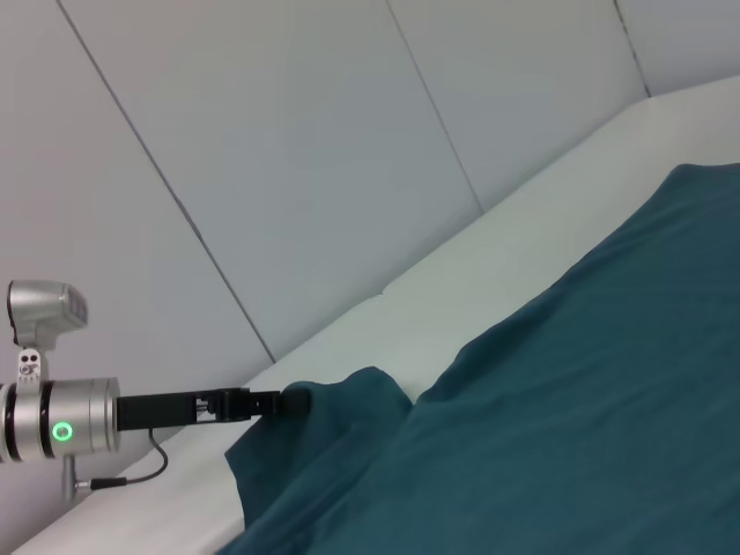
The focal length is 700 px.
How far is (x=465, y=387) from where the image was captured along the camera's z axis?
1.811ft

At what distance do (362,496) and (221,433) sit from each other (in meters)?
0.319

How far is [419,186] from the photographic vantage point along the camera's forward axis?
989 mm

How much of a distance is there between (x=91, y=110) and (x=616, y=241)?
22.57 inches

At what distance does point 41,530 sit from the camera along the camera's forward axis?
2.473ft

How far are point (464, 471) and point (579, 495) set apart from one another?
8.3 centimetres

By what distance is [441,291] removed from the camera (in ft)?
2.646

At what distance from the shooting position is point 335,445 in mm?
545

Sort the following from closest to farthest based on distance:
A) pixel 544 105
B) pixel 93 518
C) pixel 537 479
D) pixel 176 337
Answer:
pixel 537 479 < pixel 93 518 < pixel 176 337 < pixel 544 105

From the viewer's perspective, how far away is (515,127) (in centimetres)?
106.4

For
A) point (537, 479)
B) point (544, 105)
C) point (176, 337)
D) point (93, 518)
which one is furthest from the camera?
point (544, 105)

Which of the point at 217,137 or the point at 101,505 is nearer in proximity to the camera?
the point at 101,505

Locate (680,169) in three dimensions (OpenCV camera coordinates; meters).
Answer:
(0.317, -0.116, 0.738)

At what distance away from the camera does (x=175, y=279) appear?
32.94 inches

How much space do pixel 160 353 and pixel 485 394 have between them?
0.456 meters

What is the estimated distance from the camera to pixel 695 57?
41.83 inches

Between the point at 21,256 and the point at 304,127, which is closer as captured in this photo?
the point at 21,256

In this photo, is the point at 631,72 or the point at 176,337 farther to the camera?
the point at 631,72

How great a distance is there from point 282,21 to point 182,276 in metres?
0.340

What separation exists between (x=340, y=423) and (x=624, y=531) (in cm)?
26.6

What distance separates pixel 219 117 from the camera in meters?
0.849

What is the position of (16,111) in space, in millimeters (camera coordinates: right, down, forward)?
(-379, -178, 745)

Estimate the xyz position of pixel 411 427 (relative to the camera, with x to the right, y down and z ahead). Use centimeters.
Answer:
(2.6, 10.9, 52.3)
